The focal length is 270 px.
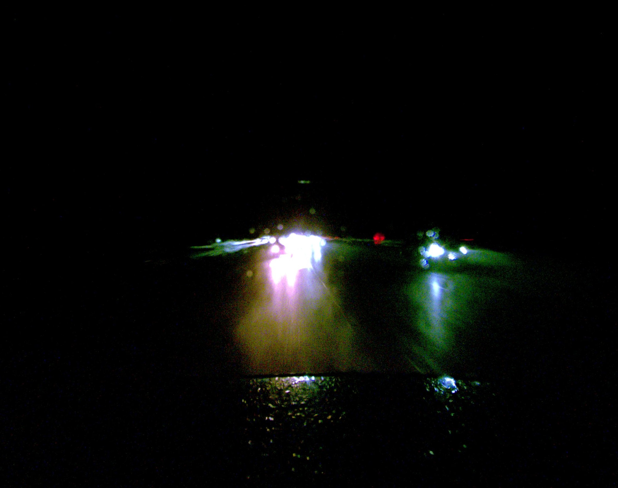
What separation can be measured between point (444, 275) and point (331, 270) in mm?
4711

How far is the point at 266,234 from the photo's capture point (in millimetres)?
72205

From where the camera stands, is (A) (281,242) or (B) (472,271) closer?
(B) (472,271)

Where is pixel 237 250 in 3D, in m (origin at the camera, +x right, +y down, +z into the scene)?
(-8.12, 0.75, 30.07)

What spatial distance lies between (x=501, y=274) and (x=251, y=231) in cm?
5740

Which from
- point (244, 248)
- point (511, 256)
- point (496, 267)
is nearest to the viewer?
point (496, 267)

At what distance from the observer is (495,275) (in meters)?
10.3

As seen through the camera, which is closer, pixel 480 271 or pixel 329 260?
pixel 480 271

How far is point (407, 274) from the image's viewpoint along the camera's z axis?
11.3m

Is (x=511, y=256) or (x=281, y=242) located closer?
(x=511, y=256)

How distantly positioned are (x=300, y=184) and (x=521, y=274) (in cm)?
2080

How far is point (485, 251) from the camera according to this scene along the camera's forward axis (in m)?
19.8

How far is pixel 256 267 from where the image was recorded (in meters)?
14.7

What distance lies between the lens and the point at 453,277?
1007 centimetres

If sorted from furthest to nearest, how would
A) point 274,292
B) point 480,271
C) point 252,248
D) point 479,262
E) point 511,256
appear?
1. point 252,248
2. point 511,256
3. point 479,262
4. point 480,271
5. point 274,292

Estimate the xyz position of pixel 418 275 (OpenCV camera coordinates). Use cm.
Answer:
(431, 123, 1095)

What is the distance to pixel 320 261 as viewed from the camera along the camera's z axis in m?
17.6

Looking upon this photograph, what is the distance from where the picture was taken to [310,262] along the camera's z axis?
16766mm

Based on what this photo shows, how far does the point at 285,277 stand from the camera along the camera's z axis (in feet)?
36.4

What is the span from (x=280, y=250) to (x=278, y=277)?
10.3 metres

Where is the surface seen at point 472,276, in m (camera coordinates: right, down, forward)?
(5.98, 1.20, 10.23)

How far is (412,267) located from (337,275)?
4164mm

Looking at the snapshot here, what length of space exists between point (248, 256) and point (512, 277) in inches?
729
